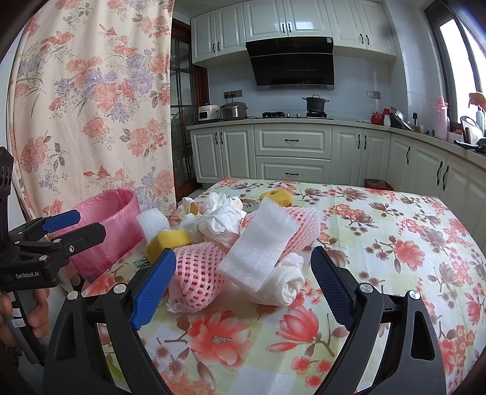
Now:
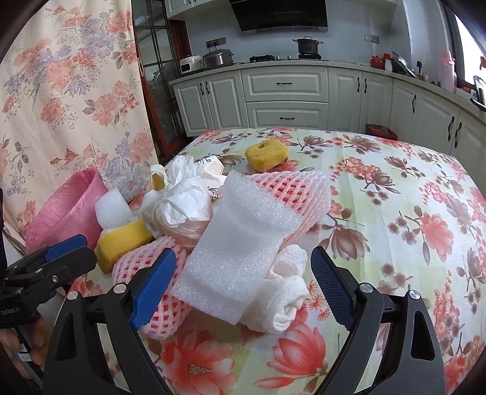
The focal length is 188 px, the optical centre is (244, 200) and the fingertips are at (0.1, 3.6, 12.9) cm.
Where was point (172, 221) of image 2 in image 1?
[216, 229]
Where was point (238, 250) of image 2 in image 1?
[263, 243]
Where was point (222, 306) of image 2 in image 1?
[251, 276]
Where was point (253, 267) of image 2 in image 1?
[271, 253]
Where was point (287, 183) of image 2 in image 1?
[291, 213]
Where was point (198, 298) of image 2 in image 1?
[236, 271]
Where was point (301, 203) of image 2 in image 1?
[300, 224]
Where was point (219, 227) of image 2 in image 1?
[253, 230]
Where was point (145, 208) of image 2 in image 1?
[184, 225]
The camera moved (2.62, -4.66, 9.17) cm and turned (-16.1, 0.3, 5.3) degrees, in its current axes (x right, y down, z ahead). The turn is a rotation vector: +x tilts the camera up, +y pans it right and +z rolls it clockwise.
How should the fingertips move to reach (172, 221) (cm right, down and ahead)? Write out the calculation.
In image 1: (216, 229)
Lens distortion: too large to triangulate
Depth ≈ 16.1 cm
Right of the camera ≈ -6.5 cm
Down from the camera ≈ 1.8 cm
Offset = (right, down, depth) − fingertips = (-6.5, 1.8, 16.1) − (0.1, 3.6, 12.9) = (-6.6, -1.8, 3.2) cm
Between the fingers? no
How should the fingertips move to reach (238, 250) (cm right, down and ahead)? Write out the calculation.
In image 1: (263, 243)
Lens distortion: small
With the camera's turn undone = (263, 243) rotated by (16.1, -0.3, -5.3) degrees = (263, 188)
Parallax in y = 188 − 250 = -62 px
Pixels from centre = 188 − 200 = -12 px
Depth = (focal length × move down − pixels from centre × move ahead) ÷ parallax = (188 × (-4.66) − (-12) × 9.17) ÷ (-62) = (-876.08 − (-110.04)) ÷ (-62) = -766.04 ÷ (-62) = 12.4 cm
Right of the camera = (x − centre x) × depth ÷ focal length = (238 − 244) × 12.4 ÷ 188 = -0.4 cm
Down from the camera = (y − centre y) × depth ÷ focal length = (250 − 200) × 12.4 ÷ 188 = 3.3 cm
Offset = (right, down, depth) − fingertips = (-0.4, 3.3, 12.4) − (0.1, 3.6, 12.9) = (-0.5, -0.3, -0.5) cm
Between the fingers? yes
